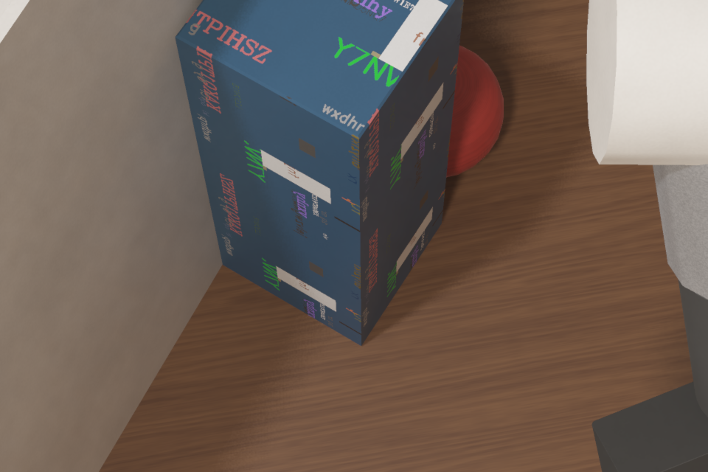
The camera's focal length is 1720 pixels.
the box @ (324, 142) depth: 568 mm
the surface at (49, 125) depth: 501 mm
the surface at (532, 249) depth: 752 mm
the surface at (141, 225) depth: 622 mm
